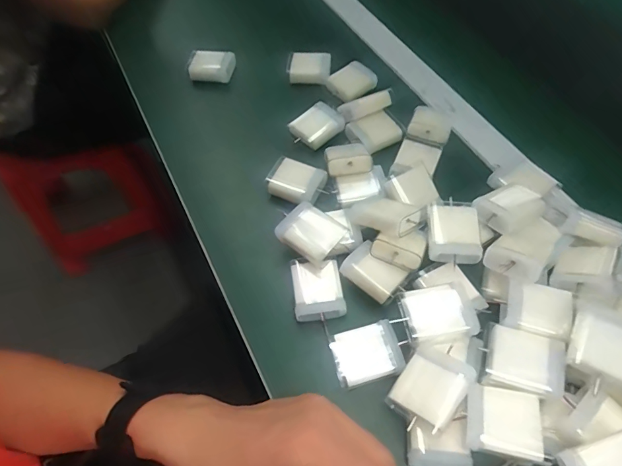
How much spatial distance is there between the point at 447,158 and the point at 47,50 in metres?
0.717

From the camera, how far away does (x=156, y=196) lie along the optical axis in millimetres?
1145

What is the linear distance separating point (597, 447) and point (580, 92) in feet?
2.900

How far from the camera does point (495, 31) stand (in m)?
0.773

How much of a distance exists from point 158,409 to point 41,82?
2.573 ft

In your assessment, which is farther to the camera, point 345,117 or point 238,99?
point 238,99

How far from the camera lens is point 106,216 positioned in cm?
120.4

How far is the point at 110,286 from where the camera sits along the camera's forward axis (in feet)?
4.730

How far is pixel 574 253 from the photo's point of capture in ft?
1.131

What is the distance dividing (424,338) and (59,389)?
0.993 ft

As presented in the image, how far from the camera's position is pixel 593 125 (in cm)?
90.8

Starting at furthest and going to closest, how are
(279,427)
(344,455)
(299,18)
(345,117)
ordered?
(299,18), (345,117), (279,427), (344,455)

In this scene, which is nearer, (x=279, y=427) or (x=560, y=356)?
(x=279, y=427)

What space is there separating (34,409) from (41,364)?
0.127ft

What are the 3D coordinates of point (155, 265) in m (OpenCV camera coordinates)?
(-0.548, 0.115, 1.406)

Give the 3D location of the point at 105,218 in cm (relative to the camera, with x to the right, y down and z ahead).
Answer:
(-62.2, -4.3, 121.0)

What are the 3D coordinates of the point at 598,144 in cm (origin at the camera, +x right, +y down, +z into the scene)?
(66.4, -20.4, 92.1)

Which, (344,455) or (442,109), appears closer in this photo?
(344,455)

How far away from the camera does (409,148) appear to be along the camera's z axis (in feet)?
1.348

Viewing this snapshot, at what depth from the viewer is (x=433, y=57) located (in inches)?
30.68

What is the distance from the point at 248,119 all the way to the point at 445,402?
0.437m

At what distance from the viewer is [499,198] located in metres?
0.364

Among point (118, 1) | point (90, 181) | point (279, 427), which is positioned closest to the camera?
point (279, 427)
